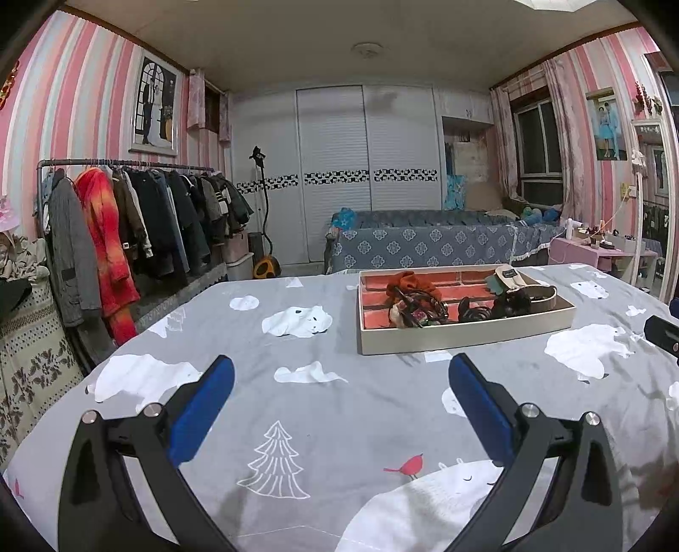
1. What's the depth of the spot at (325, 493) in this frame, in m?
0.133 metres
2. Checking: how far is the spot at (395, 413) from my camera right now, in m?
0.206 metres
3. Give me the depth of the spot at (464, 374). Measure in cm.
8.9 centimetres
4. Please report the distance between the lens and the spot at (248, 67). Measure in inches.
88.8 inches
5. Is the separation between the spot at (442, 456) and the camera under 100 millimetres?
no
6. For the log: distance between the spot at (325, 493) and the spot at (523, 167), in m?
4.077 metres
